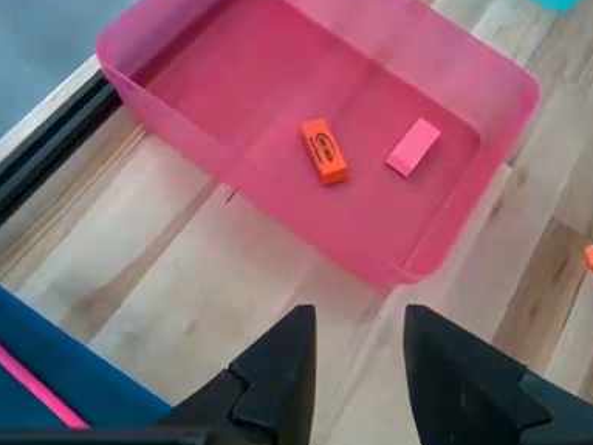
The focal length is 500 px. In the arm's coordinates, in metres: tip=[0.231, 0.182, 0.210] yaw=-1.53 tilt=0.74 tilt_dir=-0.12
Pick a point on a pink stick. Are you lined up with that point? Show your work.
Pink stick: at (33, 386)
Going straight down, the gripper lands at: (287, 405)
Gap right in the picture ≈ -0.151 m
Gap up in the picture ≈ 0.007 m
Picture right, in the arm's axes = (cos(yaw), sin(yaw)) = (cos(-1.53), sin(-1.53)) = (0.041, -0.999)
Picture up, in the arm's axes = (-sin(yaw), cos(yaw)) = (0.999, 0.041)
Move = gap right × picture right + gap up × picture up = -0.151 × (0.041, -0.999) + 0.007 × (0.999, 0.041) = (0.001, 0.151) m
Goal = tip + move = (0.231, 0.182) + (0.001, 0.151) = (0.232, 0.333) m
Length of the move = √(0.001² + 0.151²) = 0.151 m
Lined up (within 0.02 m)? 0.151 ≥ 0.02, so no
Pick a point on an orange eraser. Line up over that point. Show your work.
Orange eraser: at (322, 149)
Going straight down, the gripper lands at: (287, 405)
Gap right in the picture ≈ 0.020 m
Gap up in the picture ≈ 0.180 m
Picture right, in the arm's axes = (cos(yaw), sin(yaw)) = (cos(-1.53), sin(-1.53)) = (0.041, -0.999)
Picture up, in the arm's axes = (-sin(yaw), cos(yaw)) = (0.999, 0.041)
Move = gap right × picture right + gap up × picture up = 0.020 × (0.041, -0.999) + 0.180 × (0.999, 0.041) = (0.181, -0.013) m
Goal = tip + move = (0.231, 0.182) + (0.181, -0.013) = (0.412, 0.169) m
Length of the move = √(0.181² + (-0.013)²) = 0.181 m
Lined up to begin with (within 0.02 m)? 0.181 ≥ 0.02, so no
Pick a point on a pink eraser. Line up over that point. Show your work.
Pink eraser: at (412, 144)
Going straight down, the gripper lands at: (287, 405)
Gap right in the picture ≈ 0.092 m
Gap up in the picture ≈ 0.193 m
Picture right, in the arm's axes = (cos(yaw), sin(yaw)) = (cos(-1.53), sin(-1.53)) = (0.041, -0.999)
Picture up, in the arm's axes = (-sin(yaw), cos(yaw)) = (0.999, 0.041)
Move = gap right × picture right + gap up × picture up = 0.092 × (0.041, -0.999) + 0.193 × (0.999, 0.041) = (0.197, -0.084) m
Goal = tip + move = (0.231, 0.182) + (0.197, -0.084) = (0.428, 0.098) m
Length of the move = √(0.197² + (-0.084)²) = 0.214 m
Lined up to begin with (within 0.02 m)? 0.214 ≥ 0.02, so no
